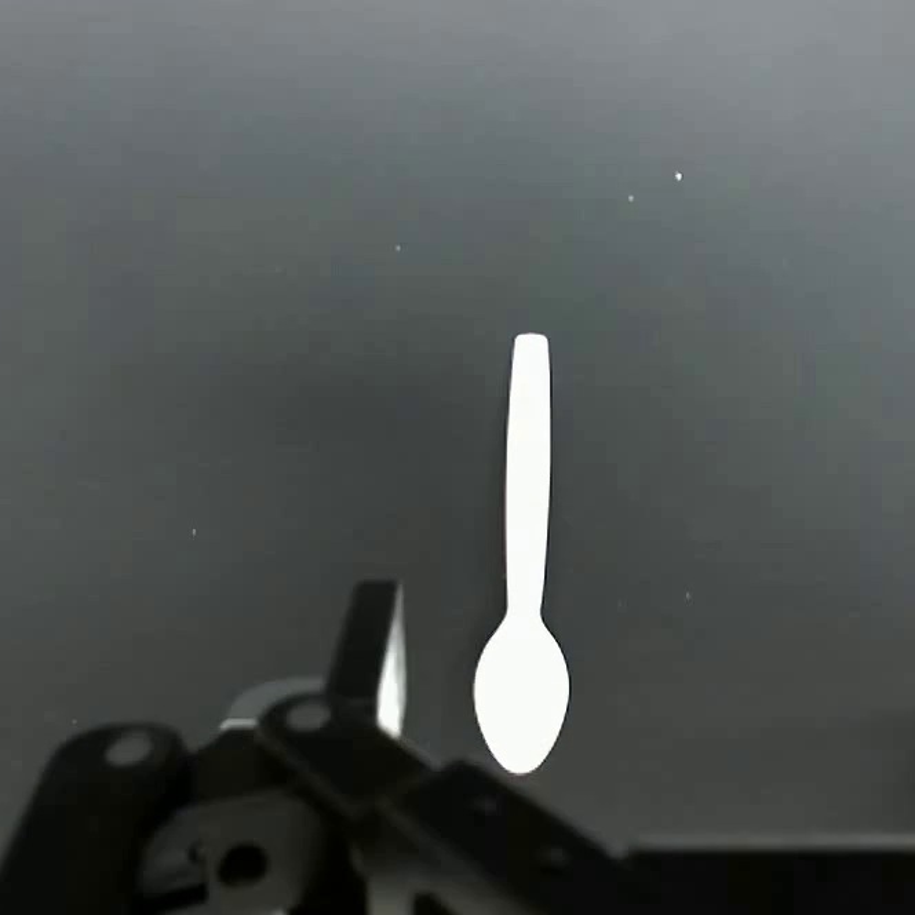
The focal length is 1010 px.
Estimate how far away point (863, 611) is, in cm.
34.7
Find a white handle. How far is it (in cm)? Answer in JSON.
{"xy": [531, 374], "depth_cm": 31.4}
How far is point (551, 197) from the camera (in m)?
0.30
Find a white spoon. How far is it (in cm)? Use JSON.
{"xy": [518, 680], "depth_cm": 34.6}
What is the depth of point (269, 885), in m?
0.12
